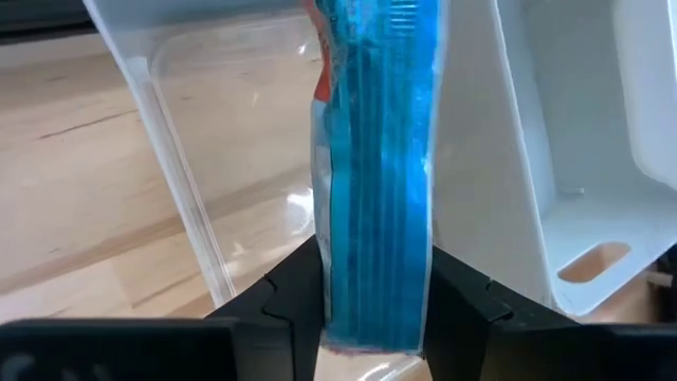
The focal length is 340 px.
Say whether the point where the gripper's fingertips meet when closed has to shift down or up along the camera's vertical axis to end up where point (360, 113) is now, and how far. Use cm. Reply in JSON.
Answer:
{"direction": "up", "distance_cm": 3.4}

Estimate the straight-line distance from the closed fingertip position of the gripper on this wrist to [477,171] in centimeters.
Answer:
9.5

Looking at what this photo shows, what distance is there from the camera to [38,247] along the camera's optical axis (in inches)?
5.94

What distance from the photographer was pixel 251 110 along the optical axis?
183 millimetres

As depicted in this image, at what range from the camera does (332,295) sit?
0.243 feet

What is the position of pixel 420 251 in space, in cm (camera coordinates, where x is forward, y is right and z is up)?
(7.0, 1.6, -1.2)

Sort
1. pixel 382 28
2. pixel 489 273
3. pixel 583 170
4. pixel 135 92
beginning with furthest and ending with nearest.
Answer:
pixel 583 170 → pixel 489 273 → pixel 135 92 → pixel 382 28

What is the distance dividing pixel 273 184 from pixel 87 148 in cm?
8.8

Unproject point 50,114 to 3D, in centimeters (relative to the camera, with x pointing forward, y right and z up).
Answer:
(15.1, -13.0, 3.5)

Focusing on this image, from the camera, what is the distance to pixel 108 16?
154 millimetres

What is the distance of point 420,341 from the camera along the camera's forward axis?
7.5 cm

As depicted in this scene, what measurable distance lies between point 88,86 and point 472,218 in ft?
0.668

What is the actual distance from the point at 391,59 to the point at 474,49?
0.350 feet

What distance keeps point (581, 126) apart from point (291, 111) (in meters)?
0.215

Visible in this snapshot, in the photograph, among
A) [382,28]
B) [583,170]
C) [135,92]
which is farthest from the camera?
[583,170]

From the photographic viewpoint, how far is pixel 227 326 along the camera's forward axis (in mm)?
35

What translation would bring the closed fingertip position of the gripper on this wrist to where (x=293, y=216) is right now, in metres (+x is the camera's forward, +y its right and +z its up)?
(0.085, -0.037, 0.006)

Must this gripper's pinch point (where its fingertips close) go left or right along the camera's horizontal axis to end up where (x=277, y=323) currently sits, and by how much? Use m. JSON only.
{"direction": "left", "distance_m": 0.021}

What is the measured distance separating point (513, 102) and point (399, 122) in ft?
0.340

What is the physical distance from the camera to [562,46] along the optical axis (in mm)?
244

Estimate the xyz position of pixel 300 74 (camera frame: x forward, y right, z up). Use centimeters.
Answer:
(19.3, -2.3, 6.7)

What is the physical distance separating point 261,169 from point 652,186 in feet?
0.845

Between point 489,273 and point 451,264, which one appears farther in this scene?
point 489,273

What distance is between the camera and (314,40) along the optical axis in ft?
0.640

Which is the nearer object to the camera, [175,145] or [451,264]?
[451,264]

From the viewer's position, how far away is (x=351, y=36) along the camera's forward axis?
64 millimetres

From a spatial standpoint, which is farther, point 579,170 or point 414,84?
point 579,170
